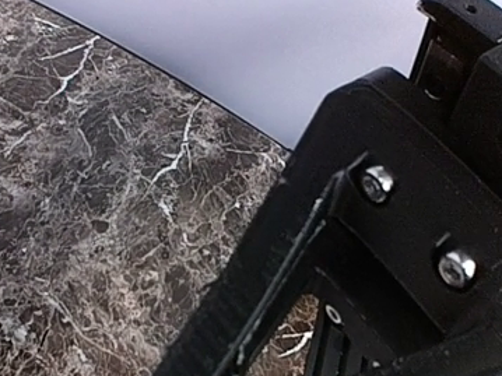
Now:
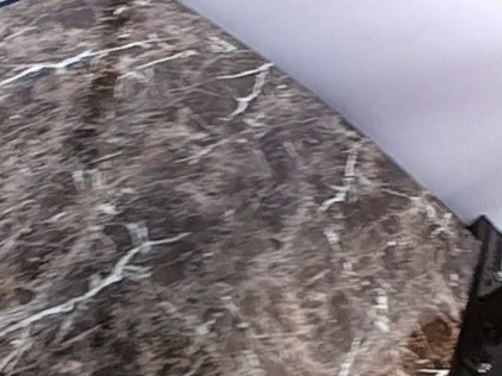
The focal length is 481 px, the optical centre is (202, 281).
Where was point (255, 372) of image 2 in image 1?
[83, 368]
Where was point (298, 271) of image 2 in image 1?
[126, 252]
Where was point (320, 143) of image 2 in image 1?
[152, 111]
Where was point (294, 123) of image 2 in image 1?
[121, 95]
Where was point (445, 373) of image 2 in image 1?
[308, 336]
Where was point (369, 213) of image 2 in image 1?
[208, 177]
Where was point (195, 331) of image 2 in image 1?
[13, 335]
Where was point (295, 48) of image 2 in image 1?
[127, 16]
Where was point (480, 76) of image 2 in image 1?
[322, 18]
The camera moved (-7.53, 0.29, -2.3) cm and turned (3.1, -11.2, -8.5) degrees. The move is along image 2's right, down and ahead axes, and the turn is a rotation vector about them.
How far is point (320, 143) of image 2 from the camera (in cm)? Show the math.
In image 1: (152, 111)
Lens distortion: too large to triangulate
Depth ≈ 59.2 cm
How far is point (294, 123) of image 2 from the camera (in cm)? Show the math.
In image 1: (121, 95)
Lens distortion: too large to triangulate
Depth ≈ 59.3 cm
